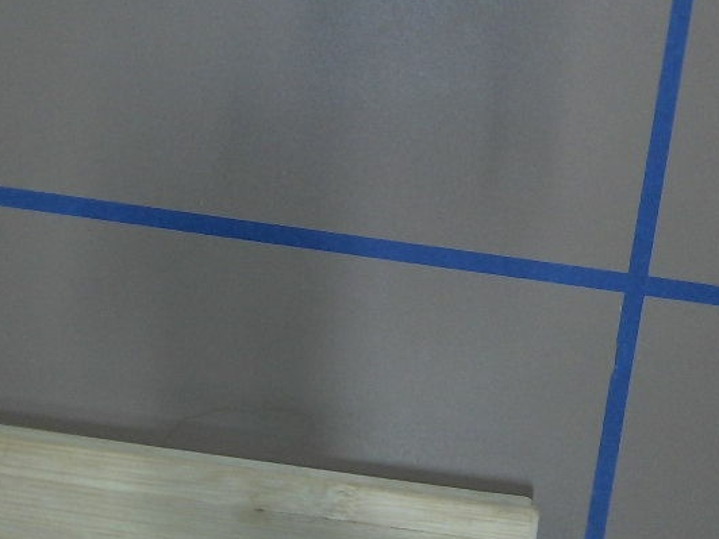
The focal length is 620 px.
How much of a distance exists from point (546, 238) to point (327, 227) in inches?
4.37

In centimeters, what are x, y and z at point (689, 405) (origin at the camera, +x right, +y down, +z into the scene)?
(16.8, 7.0, 32.2)

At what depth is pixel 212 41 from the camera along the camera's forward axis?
0.314m

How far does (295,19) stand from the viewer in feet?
1.028

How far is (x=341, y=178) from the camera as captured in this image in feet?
1.041

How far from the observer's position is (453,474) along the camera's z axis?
0.324 metres

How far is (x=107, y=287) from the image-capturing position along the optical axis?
1.053 ft

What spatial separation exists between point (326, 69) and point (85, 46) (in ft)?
0.405

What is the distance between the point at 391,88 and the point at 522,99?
6.6 cm

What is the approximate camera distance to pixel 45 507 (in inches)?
12.18

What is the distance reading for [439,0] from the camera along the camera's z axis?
12.30 inches

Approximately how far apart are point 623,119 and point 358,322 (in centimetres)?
16.8

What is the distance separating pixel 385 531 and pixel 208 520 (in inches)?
3.44

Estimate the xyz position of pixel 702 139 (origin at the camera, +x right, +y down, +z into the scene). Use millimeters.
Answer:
(172, -65, 315)

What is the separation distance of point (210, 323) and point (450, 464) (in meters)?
0.143

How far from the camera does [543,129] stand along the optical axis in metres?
0.315

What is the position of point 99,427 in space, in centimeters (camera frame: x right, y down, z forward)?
(-13.5, 8.2, 32.4)

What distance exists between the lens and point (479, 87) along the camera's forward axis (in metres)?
0.314
